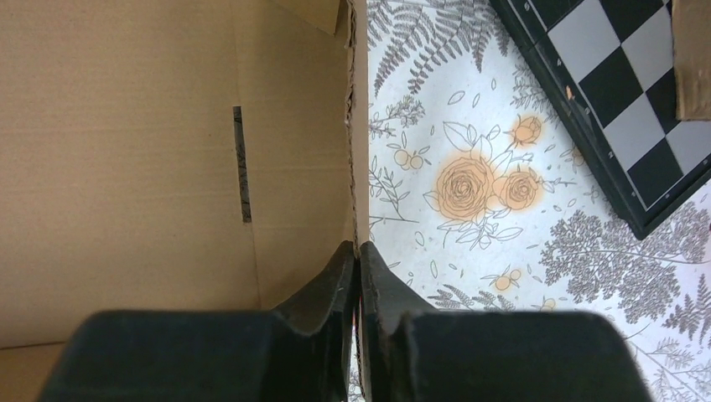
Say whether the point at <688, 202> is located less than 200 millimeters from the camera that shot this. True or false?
False.
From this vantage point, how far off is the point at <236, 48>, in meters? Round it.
0.18 meters.
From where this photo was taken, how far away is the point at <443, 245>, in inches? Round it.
9 inches.
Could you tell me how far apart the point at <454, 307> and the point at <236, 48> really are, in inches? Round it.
8 inches.
